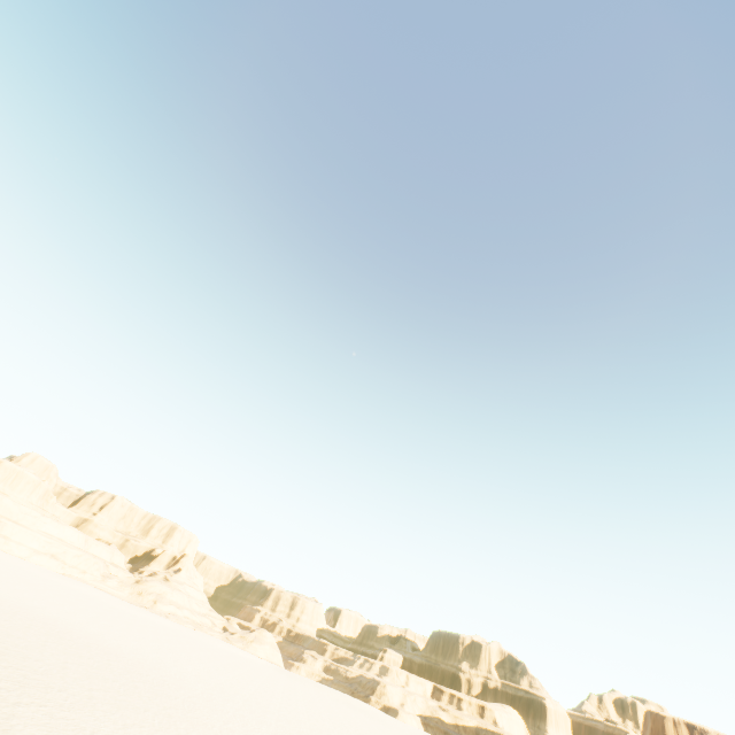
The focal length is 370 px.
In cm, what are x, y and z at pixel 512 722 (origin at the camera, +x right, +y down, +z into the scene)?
(3017, 7381, 7631)

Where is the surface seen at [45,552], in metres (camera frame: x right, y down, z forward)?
(-64.21, 36.97, 73.25)

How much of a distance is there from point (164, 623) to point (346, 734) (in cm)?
4988

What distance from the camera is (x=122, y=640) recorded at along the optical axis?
99.6 feet

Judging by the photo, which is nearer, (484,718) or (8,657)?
(8,657)

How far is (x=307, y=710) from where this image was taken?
36.2 m

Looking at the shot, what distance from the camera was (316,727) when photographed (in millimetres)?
28938

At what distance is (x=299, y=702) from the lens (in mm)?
39594

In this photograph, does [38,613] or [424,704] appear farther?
[424,704]

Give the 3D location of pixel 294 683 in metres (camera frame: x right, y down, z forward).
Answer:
(-11.91, 51.66, 60.00)

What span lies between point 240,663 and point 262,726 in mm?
42915

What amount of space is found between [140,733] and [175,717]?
173 inches

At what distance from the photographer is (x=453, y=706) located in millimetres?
76062

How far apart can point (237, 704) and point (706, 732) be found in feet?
247

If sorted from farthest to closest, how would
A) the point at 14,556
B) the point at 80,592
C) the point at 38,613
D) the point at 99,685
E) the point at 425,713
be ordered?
1. the point at 425,713
2. the point at 14,556
3. the point at 80,592
4. the point at 38,613
5. the point at 99,685

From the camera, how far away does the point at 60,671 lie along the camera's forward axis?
51.8ft

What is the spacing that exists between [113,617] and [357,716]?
36.0m

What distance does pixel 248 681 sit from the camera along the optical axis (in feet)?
127

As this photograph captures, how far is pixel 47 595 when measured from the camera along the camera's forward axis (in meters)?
37.8

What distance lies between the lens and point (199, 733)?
15.6 meters

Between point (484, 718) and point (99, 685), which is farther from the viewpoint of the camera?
point (484, 718)

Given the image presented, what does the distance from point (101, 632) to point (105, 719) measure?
23.2m

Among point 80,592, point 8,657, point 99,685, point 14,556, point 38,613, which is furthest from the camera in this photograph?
point 14,556
